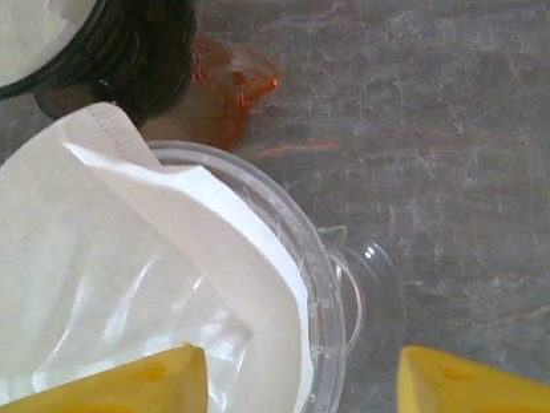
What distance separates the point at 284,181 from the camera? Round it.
13 inches

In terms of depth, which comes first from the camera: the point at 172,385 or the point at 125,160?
the point at 172,385

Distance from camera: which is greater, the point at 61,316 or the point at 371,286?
the point at 371,286

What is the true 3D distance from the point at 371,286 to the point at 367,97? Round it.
5 inches

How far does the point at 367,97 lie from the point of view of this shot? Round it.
13 inches

